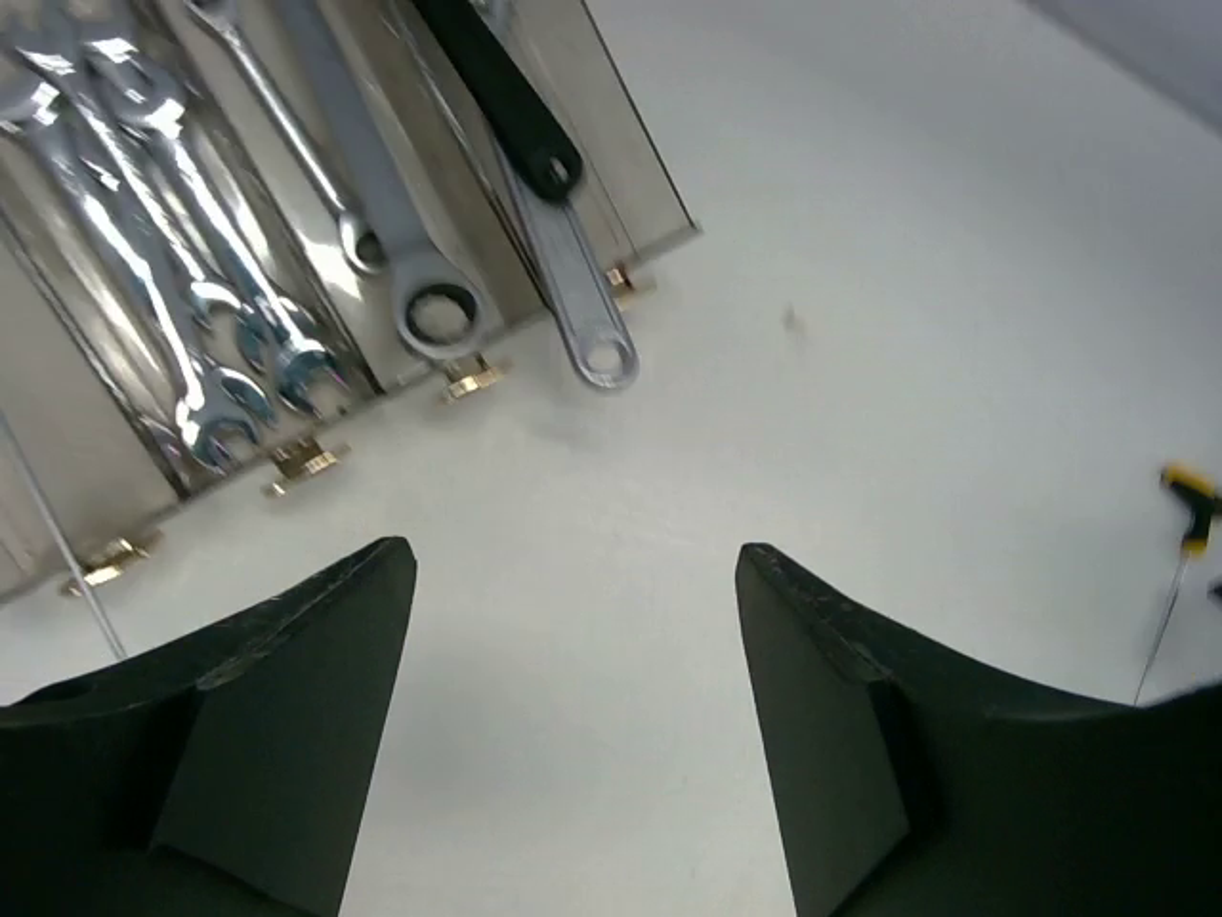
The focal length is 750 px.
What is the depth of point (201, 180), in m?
0.310
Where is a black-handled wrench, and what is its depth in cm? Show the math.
Location: (505, 96)
Edges: (479, 106), (524, 78)
Apparent span = √((524 - 479)² + (106 - 78)²) = 53 px
Real span ≈ 2.3 cm
Depth = focal length · real span / apparent span = 750 · 2.3 / 53 = 32.5 cm
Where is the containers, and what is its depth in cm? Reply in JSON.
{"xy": [650, 191], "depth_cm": 33.2}
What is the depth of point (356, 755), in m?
0.117
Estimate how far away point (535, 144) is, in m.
0.304
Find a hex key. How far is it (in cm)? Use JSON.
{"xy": [1200, 512], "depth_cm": 55.0}
